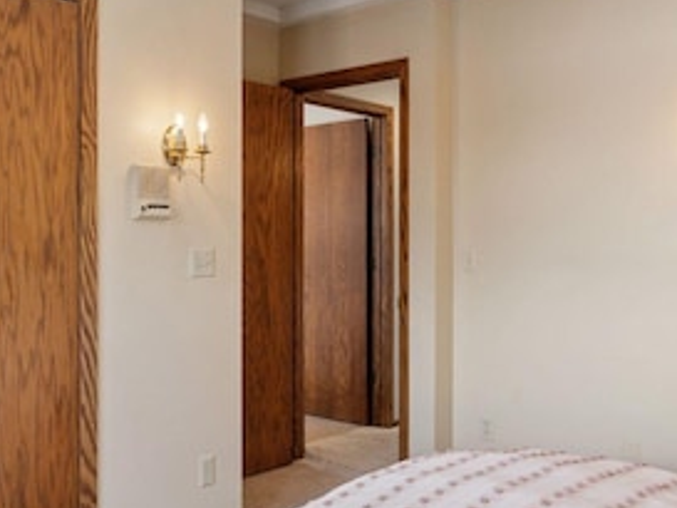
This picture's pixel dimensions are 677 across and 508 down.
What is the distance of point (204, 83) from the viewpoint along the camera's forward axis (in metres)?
3.33

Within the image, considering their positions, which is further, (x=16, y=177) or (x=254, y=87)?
(x=254, y=87)

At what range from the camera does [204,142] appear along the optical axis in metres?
3.28

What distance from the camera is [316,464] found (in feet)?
15.4

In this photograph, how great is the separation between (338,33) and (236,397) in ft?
7.10

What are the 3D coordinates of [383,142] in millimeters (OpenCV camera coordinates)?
(323, -794, 5693)

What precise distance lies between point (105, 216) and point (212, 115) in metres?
0.67

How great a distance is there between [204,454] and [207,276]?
2.43 ft

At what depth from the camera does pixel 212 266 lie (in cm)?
335

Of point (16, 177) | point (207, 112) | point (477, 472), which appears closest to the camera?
point (477, 472)

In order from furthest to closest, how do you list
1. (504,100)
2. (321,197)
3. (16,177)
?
(321,197) → (504,100) → (16,177)

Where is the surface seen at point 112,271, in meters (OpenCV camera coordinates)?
(-0.83, 0.06, 3.00)

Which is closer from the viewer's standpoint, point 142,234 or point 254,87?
point 142,234

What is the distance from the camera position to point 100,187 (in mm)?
2960

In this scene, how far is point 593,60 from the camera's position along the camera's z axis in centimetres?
370

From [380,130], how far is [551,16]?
6.62 feet

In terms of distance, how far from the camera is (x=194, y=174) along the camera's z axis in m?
3.27

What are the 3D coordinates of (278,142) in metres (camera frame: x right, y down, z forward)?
(-0.35, -0.66, 4.72)

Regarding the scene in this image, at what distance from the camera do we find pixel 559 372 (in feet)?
12.5

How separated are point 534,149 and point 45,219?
2.30 meters

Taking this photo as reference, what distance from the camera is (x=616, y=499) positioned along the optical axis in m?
1.93

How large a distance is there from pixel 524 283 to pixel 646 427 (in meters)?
0.88
